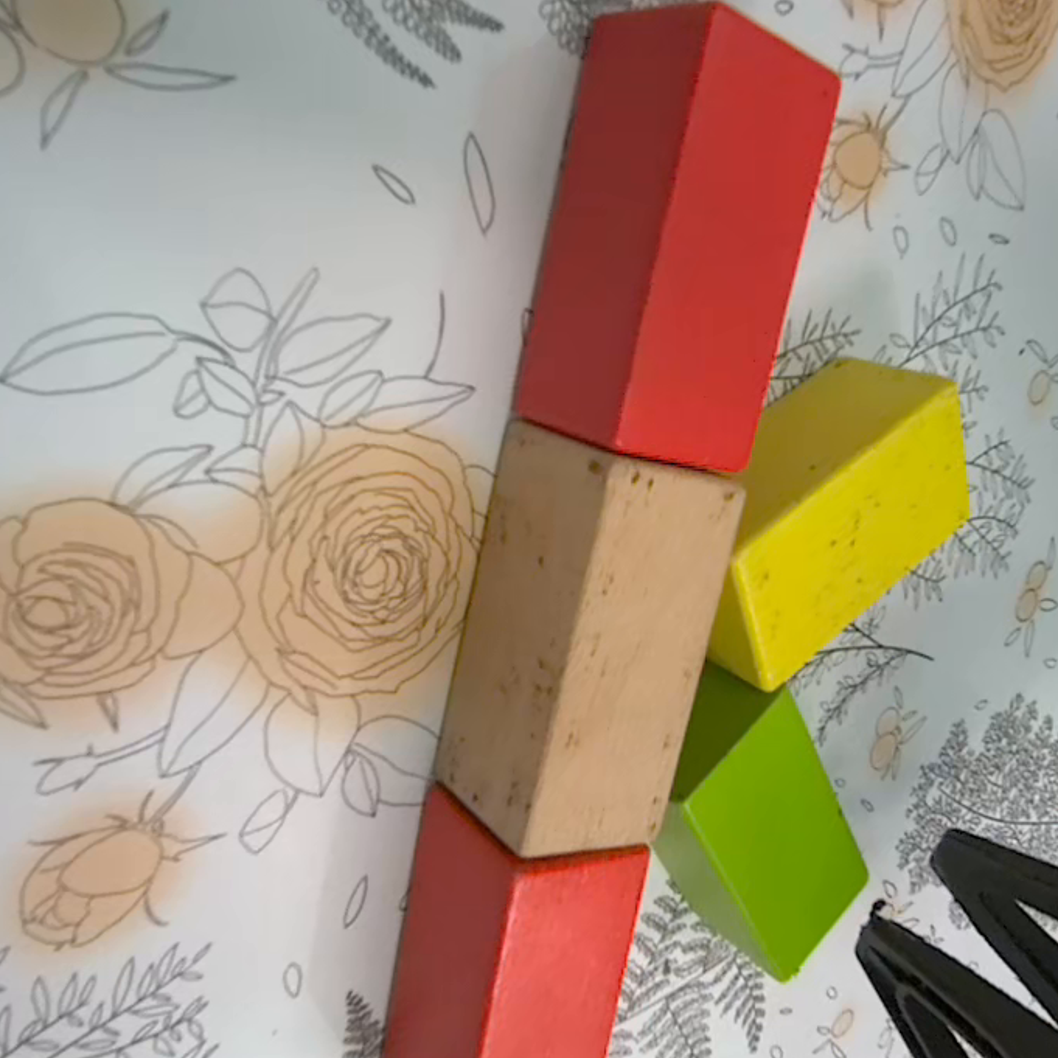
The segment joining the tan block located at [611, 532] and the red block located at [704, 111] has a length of 6 centimetres.
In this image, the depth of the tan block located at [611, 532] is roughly 15 centimetres.
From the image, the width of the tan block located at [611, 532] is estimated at 4 centimetres.
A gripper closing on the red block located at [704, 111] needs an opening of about 4 centimetres.
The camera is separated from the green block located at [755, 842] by 19 centimetres.
